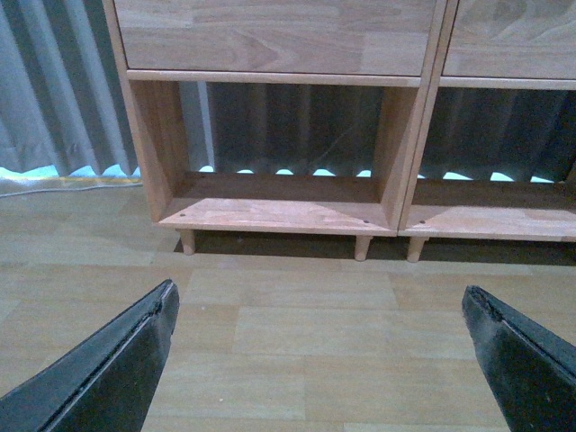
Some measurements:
**Estimate the camera's range to pixel (162,22).**
~638 mm

**the depth at pixel (277,202)?**
~1003 mm

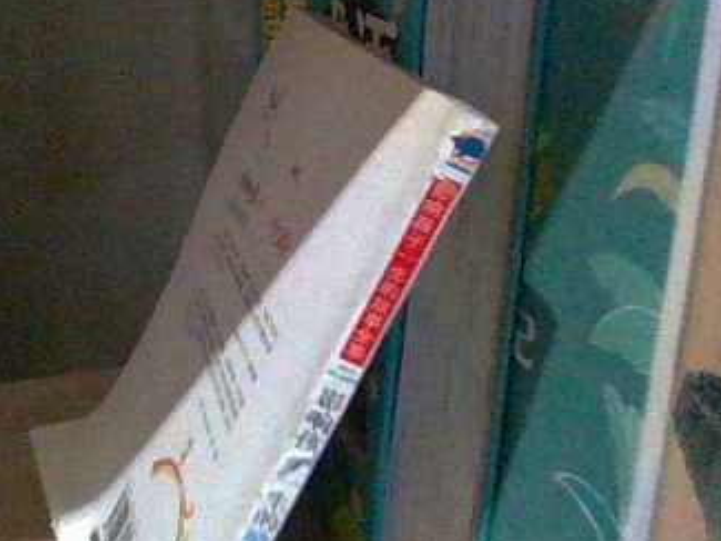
**Estimate the camera's range to the thin teal book near (620,311).**
~233 mm

**the depth at the paperback near (262,422)?**
~228 mm

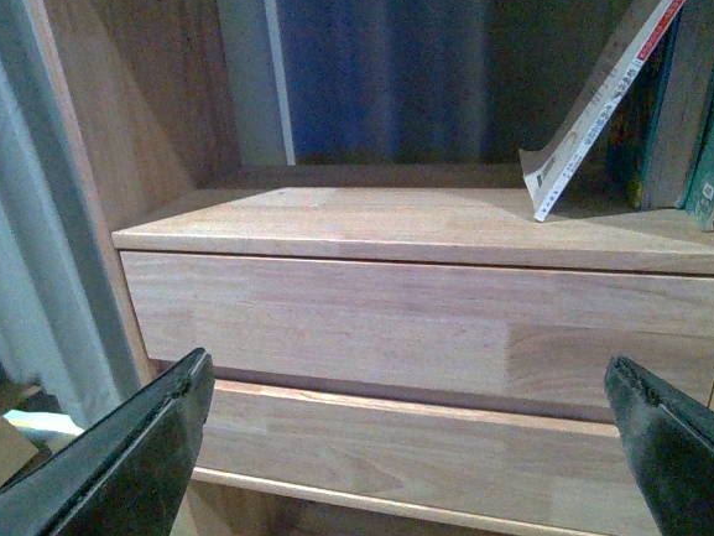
**Estimate the camera's range to the grey curtain near (30,249).**
~1174 mm

**the depth at the paperback near (608,92)?**
~397 mm

